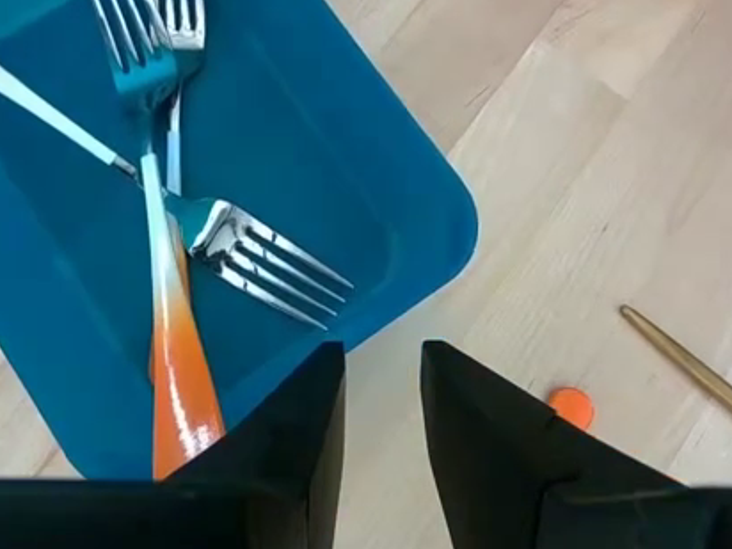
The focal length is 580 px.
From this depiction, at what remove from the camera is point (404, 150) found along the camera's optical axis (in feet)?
0.582

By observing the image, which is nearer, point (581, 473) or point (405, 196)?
point (581, 473)

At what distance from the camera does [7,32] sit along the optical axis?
0.701ft

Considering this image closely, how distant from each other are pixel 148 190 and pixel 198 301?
0.163 ft

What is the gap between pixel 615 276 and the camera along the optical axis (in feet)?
0.772

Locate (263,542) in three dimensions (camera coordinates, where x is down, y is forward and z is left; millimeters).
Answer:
(17, 37, 7)

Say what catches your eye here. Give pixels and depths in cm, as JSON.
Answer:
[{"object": "blue bin", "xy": [358, 134], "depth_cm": 20.5}]

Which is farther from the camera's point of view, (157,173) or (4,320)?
(157,173)

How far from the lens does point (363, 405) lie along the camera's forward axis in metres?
0.216

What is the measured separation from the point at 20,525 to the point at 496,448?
5.2 cm

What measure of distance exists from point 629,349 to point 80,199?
0.220 meters

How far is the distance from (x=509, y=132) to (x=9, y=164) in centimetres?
19.6

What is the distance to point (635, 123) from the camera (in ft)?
0.805

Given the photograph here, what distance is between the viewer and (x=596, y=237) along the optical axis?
0.776ft

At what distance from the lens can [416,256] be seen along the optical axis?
0.208 meters

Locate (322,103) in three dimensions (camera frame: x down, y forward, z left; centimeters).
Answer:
(-6.5, 21.7, 1.7)

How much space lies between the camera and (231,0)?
8.83 inches

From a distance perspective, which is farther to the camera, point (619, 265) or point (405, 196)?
point (619, 265)
